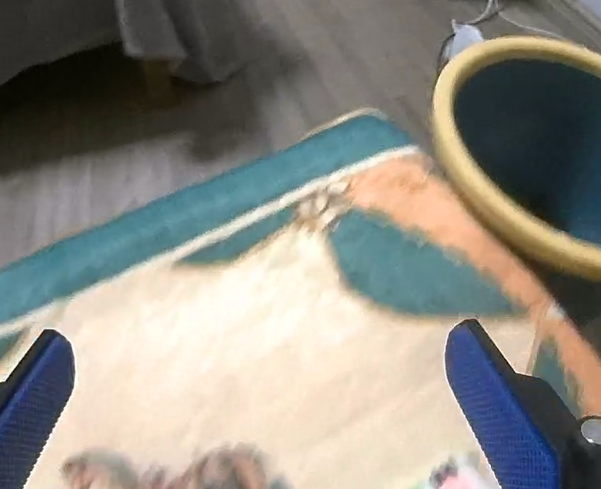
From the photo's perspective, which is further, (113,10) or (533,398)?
(113,10)

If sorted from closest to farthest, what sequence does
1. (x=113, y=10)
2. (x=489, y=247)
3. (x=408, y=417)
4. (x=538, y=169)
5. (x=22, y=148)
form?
(x=408, y=417)
(x=489, y=247)
(x=538, y=169)
(x=113, y=10)
(x=22, y=148)

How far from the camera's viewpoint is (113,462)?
0.25 metres

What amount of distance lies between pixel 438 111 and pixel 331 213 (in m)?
0.12

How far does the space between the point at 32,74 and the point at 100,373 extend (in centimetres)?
80.8

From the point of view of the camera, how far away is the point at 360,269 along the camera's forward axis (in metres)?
0.31

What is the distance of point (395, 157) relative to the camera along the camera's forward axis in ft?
1.17

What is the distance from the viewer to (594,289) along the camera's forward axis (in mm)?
315

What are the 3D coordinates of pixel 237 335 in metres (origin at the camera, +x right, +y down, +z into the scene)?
(-0.037, 0.055, 0.292)

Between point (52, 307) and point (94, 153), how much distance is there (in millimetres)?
476

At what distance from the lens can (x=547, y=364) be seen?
10.35 inches

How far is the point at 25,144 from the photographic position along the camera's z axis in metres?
0.72

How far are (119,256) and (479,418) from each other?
0.27m

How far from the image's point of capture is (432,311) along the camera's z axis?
29.1cm

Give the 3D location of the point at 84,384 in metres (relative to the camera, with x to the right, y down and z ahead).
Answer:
(-0.129, 0.088, 0.274)

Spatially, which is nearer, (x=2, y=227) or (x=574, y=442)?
(x=574, y=442)

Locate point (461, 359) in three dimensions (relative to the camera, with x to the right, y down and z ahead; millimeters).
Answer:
(38, 27, 111)

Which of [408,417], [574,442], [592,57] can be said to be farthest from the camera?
[592,57]

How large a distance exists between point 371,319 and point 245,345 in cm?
7.6

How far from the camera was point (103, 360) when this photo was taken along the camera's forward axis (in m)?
0.28

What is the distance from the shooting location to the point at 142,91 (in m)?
0.79

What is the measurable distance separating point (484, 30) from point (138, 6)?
682 mm

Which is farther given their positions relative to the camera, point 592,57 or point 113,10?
point 113,10
